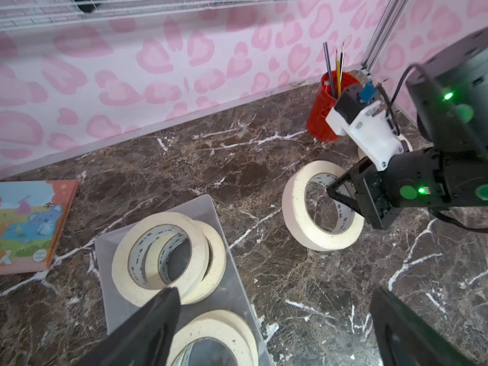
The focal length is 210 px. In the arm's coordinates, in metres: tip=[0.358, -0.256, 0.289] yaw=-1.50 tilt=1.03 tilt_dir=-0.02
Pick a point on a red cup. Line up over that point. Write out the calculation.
Red cup: at (320, 130)
Spot straight below the gripper: (247, 311)
Gap right in the image: about 0.145 m
Gap up in the image: about 0.344 m
Image right, in the arm's axes = (cos(yaw), sin(yaw)) = (cos(-1.50), sin(-1.50)) = (0.071, -0.997)
Image up, in the arm's axes = (-sin(yaw), cos(yaw)) = (0.997, 0.071)
Move = gap right * image right + gap up * image up = 0.145 * (0.071, -0.997) + 0.344 * (0.997, 0.071) = (0.353, -0.120) m
Goal = tip + move = (0.358, -0.256) + (0.353, -0.120) = (0.711, -0.376) m
Distance to move = sqrt(0.353^2 + (-0.120)^2) = 0.373 m
Lined up before the move (within 0.02 m)? 0.373 >= 0.02, so no
